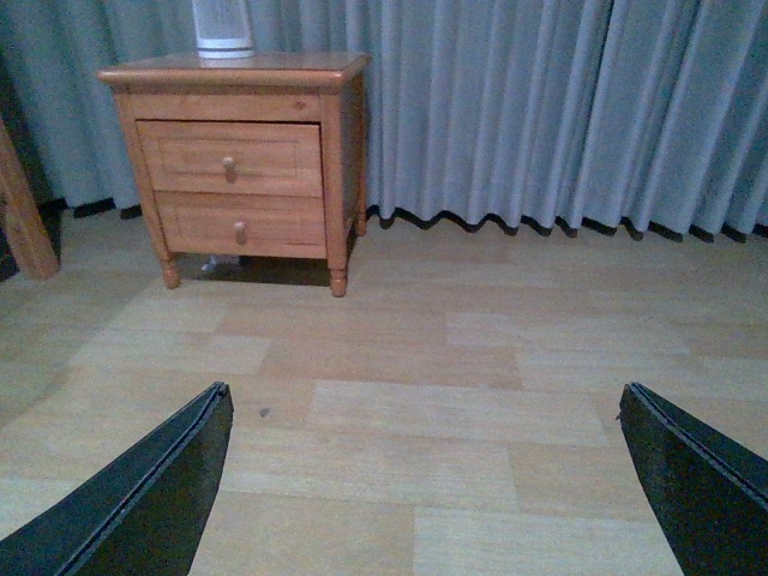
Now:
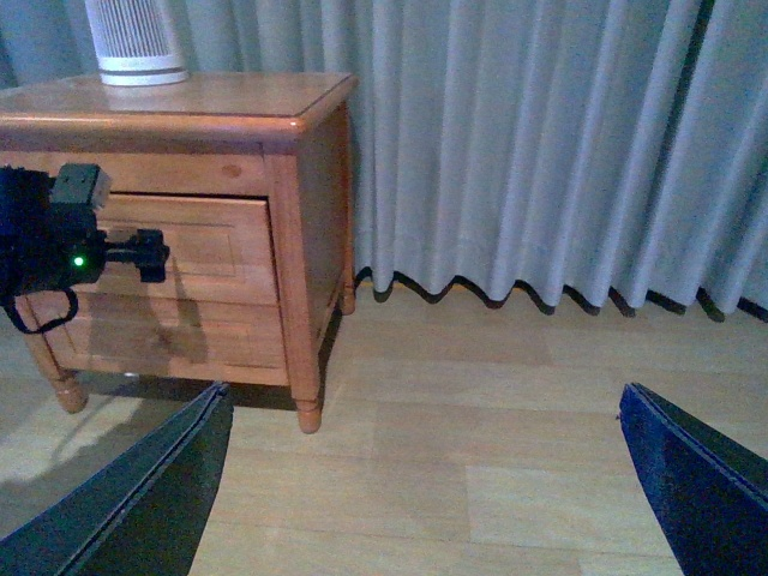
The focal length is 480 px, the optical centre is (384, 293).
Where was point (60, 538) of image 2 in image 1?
on the gripper
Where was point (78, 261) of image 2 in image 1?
moved
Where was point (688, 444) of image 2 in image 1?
on the gripper
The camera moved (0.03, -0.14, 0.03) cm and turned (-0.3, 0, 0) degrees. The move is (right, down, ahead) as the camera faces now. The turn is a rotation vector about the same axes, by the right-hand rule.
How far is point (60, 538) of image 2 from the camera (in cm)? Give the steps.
In image 1: it moves with the camera, so can't triangulate
Depth: about 6.1 cm
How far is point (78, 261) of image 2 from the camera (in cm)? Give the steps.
In image 1: it moved, so can't triangulate
Depth: about 39.1 cm
